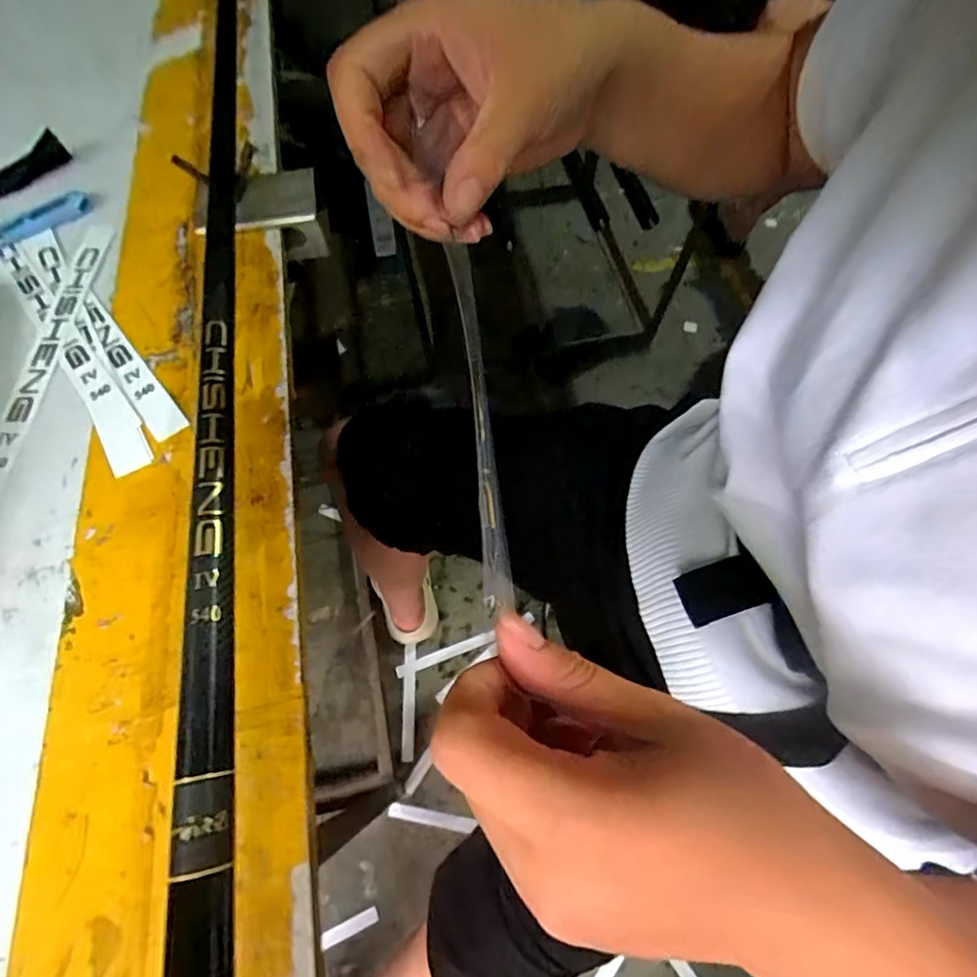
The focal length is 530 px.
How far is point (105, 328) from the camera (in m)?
0.332
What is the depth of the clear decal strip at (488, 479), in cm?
18.8
